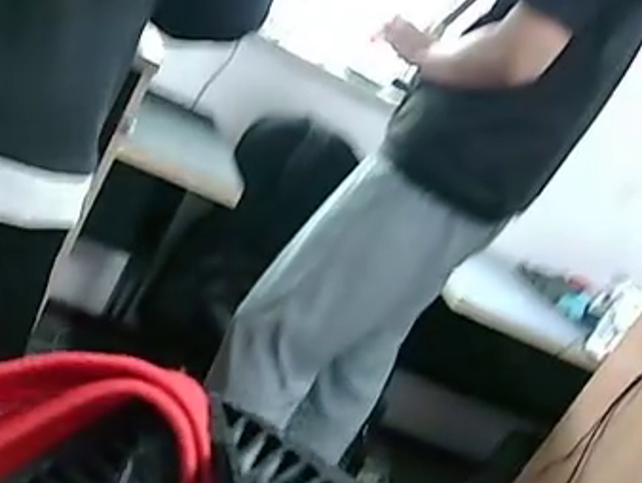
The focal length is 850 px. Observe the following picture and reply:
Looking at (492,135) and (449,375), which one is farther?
(449,375)

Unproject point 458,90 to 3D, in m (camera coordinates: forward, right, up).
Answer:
(1.339, 0.206, 0.227)

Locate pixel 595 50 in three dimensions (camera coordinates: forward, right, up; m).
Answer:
(1.266, 0.382, 0.266)

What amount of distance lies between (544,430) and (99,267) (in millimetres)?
1258

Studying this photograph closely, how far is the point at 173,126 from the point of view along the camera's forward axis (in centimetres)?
199.4

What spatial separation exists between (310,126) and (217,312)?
51.2 centimetres

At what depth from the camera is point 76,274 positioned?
7.040ft

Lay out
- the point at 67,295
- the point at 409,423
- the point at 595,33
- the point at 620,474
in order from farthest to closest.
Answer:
the point at 409,423 → the point at 67,295 → the point at 620,474 → the point at 595,33

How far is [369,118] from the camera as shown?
225.0 cm

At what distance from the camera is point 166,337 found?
85.66 inches

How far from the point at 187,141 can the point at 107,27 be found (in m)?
1.134

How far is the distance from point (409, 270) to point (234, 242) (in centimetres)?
78.5

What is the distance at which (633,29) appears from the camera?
1263 mm

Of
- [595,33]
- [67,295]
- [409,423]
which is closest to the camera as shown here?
[595,33]

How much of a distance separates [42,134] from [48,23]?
10.5cm

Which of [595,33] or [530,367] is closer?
[595,33]

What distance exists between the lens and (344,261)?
144.0 centimetres

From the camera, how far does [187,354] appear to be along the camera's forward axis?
7.107 feet

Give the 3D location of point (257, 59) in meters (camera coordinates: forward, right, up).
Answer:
(2.157, -0.160, 0.452)

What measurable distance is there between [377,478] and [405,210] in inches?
49.96

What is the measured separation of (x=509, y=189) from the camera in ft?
4.454

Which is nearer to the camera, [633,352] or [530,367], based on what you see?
[633,352]

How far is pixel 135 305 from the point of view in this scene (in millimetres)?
2181
